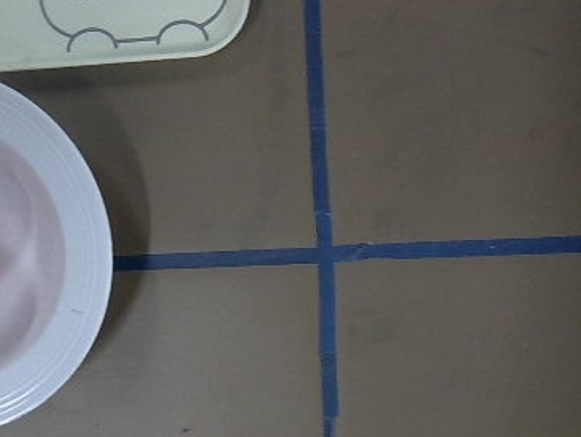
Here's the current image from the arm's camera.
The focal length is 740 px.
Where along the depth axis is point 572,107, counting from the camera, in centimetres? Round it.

45 centimetres

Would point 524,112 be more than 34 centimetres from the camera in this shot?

yes

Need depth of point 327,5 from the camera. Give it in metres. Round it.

0.45 metres

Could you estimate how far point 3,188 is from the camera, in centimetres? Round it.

45 centimetres

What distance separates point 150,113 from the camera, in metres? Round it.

0.46 metres

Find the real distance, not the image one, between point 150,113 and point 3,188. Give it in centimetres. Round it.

10 centimetres

